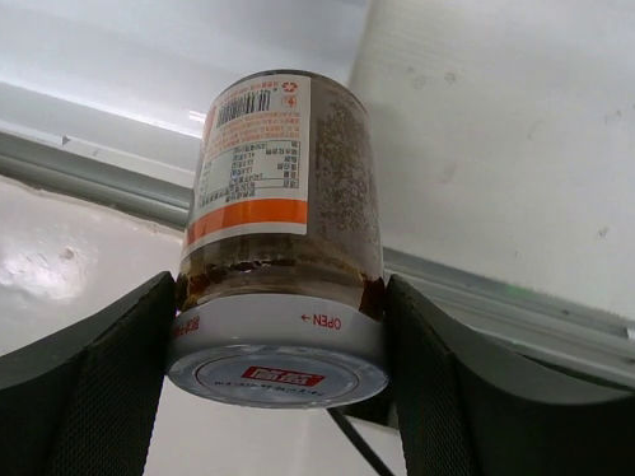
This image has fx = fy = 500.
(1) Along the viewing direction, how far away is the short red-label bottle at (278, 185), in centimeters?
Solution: Roughly 12.9 centimeters
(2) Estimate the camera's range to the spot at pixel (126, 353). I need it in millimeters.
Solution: Roughly 105 millimeters
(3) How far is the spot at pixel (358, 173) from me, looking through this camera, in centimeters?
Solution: Roughly 14.7 centimeters
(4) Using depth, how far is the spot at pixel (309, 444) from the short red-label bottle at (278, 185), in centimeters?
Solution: Roughly 34.9 centimeters
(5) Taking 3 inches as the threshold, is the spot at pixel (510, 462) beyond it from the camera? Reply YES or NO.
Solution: NO
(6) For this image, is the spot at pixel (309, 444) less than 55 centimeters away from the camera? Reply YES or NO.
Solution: YES
